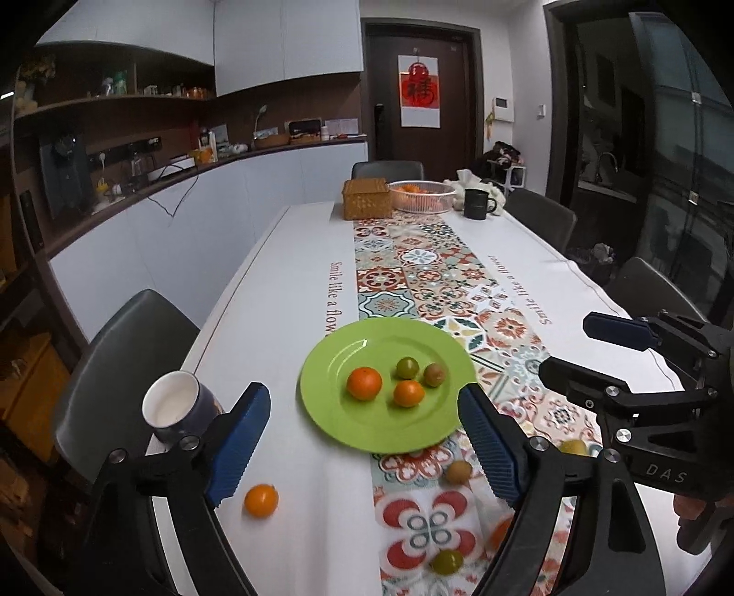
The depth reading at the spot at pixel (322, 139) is 1727 millimeters.
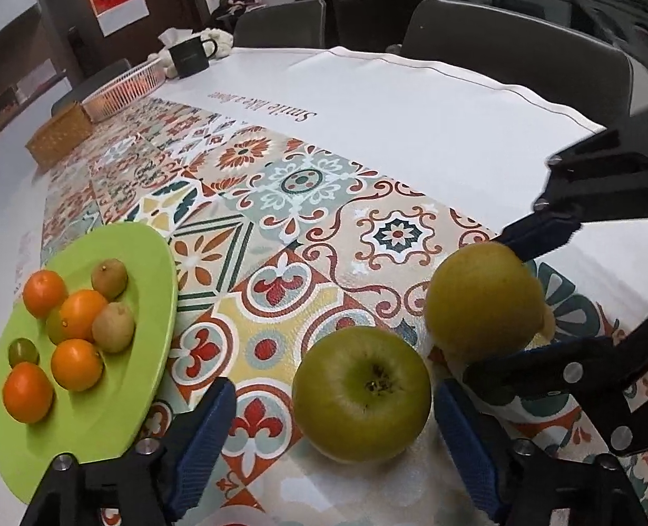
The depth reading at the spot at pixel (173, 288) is 163 millimeters.
